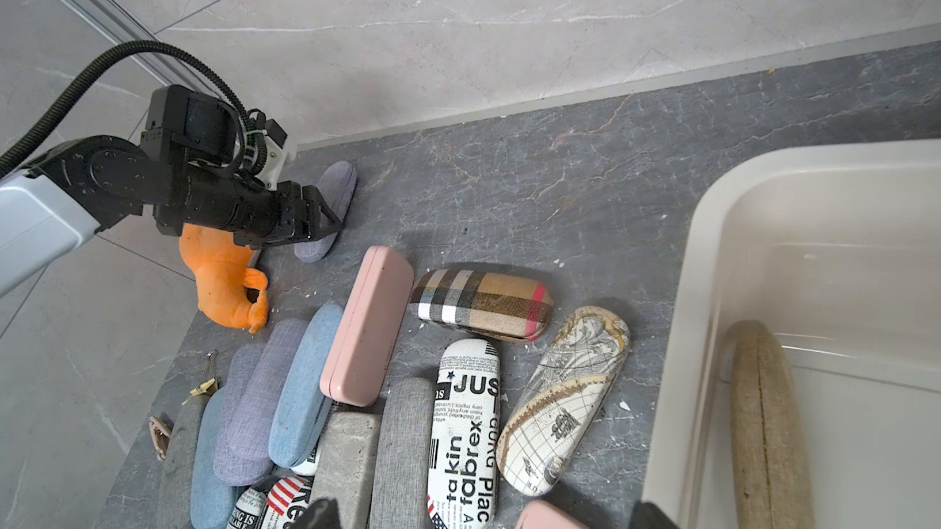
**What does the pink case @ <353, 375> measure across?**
2.5 inches

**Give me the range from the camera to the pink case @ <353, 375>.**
15.4 inches

